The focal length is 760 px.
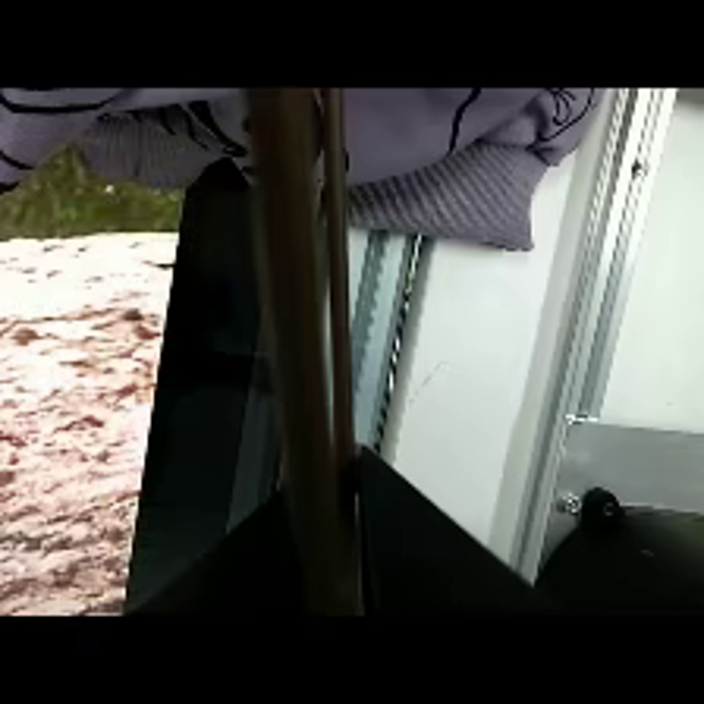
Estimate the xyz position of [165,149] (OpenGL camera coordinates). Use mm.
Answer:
(-56, 74, -259)

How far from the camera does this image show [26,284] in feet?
0.96

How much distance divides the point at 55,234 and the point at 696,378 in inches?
12.06

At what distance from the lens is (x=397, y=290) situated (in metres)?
0.33

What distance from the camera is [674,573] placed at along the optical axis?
314mm

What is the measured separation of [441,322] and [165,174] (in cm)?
13.7

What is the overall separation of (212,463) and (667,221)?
0.774 ft

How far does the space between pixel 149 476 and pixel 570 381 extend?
19.6cm

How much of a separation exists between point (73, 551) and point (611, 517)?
240 millimetres

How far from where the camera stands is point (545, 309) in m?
0.35

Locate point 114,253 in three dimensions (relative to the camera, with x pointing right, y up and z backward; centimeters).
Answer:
(-8.5, 4.4, -29.8)

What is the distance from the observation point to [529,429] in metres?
0.36

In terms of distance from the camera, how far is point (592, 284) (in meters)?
0.35

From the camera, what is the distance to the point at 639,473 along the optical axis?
365 millimetres

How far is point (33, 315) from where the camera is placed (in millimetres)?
296

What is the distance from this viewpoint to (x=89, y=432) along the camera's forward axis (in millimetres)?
312

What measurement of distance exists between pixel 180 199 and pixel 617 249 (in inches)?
7.73

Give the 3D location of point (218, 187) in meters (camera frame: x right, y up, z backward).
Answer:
(-0.044, 0.071, -0.302)
